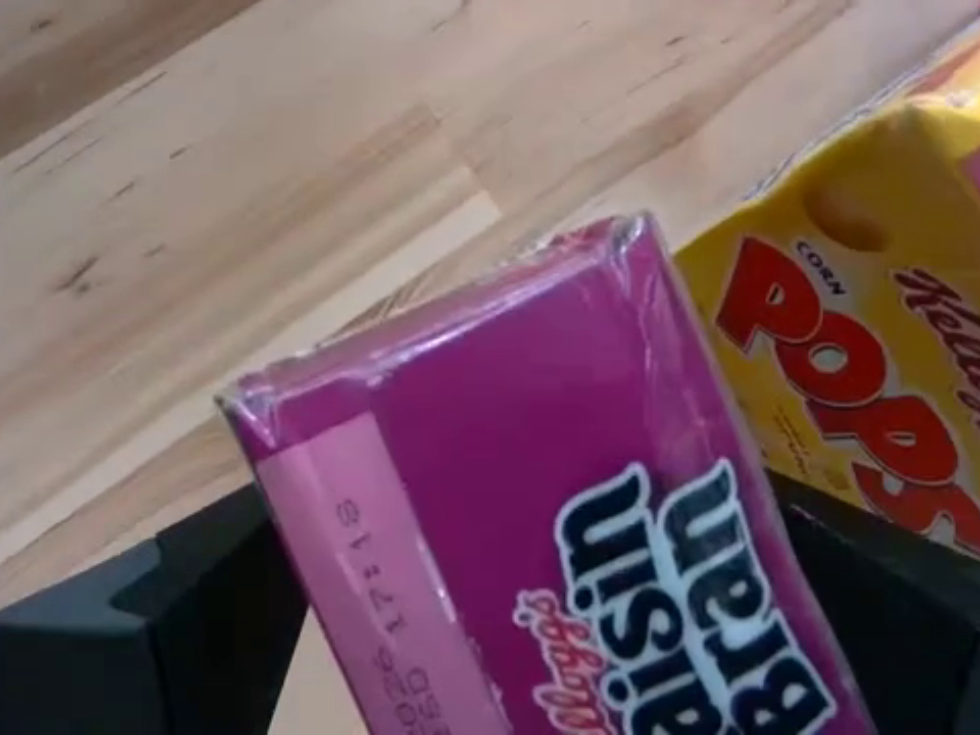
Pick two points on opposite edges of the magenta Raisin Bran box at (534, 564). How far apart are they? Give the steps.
Actual span ≈ 4.1 cm
Endpoints: (336, 652), (758, 465)
Span in the image = √((758 − 336)² + (652 − 465)²) = 462 px
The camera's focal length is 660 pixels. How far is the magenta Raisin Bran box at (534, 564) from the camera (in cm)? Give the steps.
Depth = focal length × actual span ÷ span in the image = 660 × 4.1 ÷ 462 = 5.9 cm
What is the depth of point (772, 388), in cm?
13.1
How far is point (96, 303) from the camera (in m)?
0.17
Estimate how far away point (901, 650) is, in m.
0.07
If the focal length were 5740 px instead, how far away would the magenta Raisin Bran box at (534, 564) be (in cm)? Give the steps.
Depth = focal length × actual span ÷ span in the image = 5740 × 4.1 ÷ 462 = 50.9 cm
